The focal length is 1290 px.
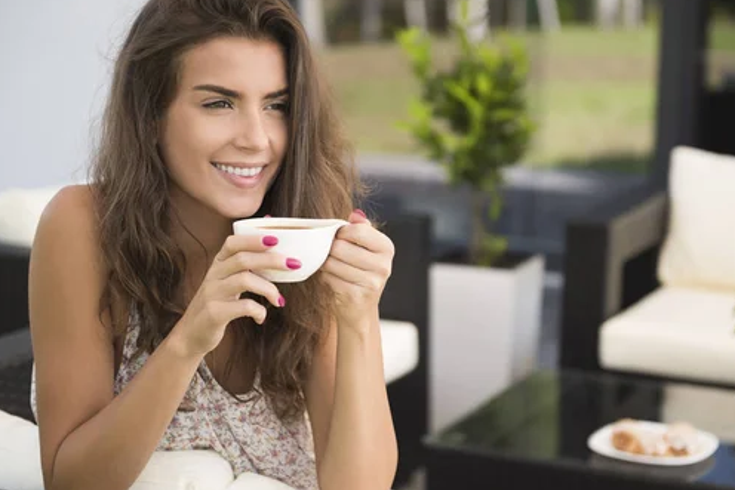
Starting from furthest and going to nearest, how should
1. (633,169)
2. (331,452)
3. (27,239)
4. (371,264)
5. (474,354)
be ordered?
(633,169)
(474,354)
(27,239)
(331,452)
(371,264)

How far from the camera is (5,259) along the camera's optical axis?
3309 millimetres

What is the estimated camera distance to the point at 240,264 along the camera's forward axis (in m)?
1.37

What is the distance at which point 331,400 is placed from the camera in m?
1.86

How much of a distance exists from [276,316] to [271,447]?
0.19 meters

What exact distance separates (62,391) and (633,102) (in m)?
4.99

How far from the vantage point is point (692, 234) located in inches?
163

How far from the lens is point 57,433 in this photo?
1576 mm

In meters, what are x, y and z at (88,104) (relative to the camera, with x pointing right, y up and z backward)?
(-1.04, 0.53, -4.86)

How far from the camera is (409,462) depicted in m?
3.69

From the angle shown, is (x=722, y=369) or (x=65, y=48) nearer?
(x=722, y=369)

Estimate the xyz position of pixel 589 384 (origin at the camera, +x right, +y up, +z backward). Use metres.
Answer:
(0.59, -0.37, -3.40)

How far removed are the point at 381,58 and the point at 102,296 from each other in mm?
5342

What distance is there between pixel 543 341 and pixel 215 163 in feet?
12.9

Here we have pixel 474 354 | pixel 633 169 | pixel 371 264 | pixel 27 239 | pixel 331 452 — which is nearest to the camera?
pixel 371 264

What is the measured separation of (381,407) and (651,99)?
4630 mm

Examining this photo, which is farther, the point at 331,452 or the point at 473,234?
the point at 473,234

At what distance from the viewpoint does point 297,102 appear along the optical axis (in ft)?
5.57

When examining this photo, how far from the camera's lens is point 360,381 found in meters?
1.74

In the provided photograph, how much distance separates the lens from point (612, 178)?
644cm

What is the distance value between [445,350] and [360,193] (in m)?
2.48

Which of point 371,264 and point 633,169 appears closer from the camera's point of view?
point 371,264

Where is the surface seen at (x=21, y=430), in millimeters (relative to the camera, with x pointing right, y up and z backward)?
(-455, -243, -1702)
